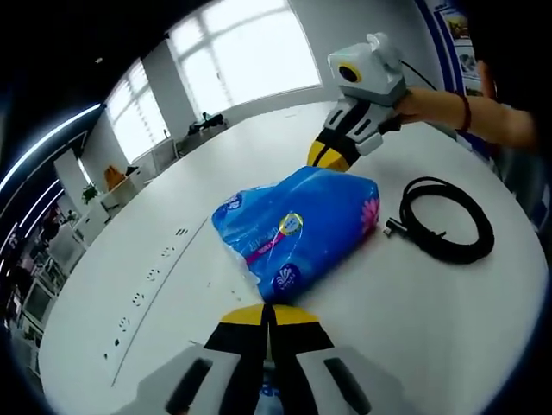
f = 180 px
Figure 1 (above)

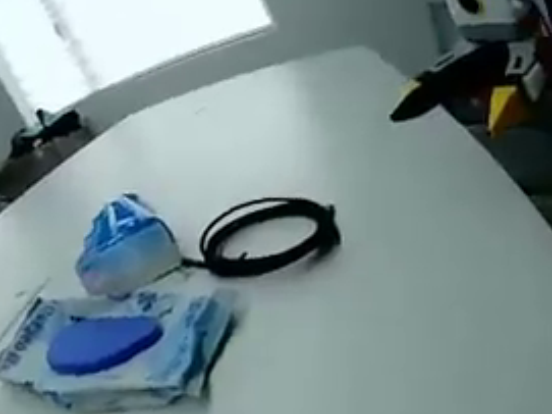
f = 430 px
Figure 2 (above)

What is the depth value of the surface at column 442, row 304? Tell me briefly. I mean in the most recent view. 277 millimeters.
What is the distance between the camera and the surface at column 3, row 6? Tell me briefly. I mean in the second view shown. Close to 2309 millimeters.
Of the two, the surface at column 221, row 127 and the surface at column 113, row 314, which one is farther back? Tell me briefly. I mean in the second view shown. the surface at column 221, row 127
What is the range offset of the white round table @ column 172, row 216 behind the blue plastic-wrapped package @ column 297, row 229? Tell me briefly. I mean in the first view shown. 202 millimeters behind.
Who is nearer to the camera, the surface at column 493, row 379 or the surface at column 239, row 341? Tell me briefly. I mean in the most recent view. That would be the surface at column 493, row 379.
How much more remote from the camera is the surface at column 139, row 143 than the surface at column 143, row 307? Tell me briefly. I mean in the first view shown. Roughly 2568 millimeters farther from the camera.
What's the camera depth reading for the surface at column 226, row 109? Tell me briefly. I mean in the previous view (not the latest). Close to 2067 millimeters.
